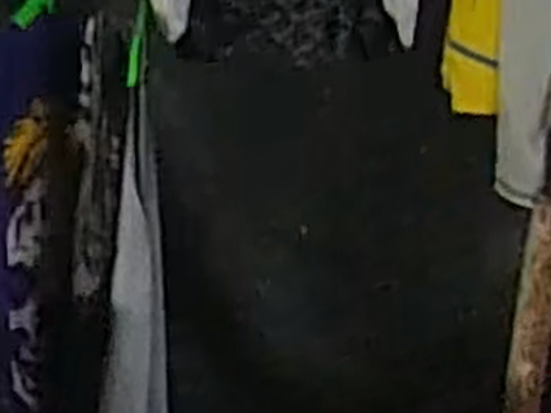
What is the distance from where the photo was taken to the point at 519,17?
1711 mm

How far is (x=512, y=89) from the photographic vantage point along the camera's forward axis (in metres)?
1.732

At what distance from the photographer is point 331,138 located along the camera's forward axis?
1.808 meters

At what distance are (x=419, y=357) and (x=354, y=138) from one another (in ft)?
1.232

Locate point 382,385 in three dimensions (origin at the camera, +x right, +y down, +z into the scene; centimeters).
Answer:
(17.8, 29.8, 189.2)

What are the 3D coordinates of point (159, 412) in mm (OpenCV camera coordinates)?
(-180, 318, 1755)

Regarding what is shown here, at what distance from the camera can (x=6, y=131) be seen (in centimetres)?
155.4

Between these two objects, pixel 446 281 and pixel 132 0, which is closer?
pixel 132 0

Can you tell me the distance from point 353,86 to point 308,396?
52.5cm

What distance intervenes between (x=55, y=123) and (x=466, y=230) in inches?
25.98

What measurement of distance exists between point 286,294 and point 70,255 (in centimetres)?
43.6

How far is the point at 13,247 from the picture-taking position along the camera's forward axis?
64.31 inches

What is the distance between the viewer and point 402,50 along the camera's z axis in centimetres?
172.1

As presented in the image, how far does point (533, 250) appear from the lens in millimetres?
1819

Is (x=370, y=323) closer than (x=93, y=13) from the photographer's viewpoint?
No

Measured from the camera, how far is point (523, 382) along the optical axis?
1871 millimetres

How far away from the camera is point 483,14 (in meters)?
1.736

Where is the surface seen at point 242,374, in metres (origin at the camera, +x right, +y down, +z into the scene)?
(-0.057, 0.293, 1.981)

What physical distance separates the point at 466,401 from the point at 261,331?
36.4cm

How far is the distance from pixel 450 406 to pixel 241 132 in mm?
576

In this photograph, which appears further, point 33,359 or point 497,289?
point 497,289
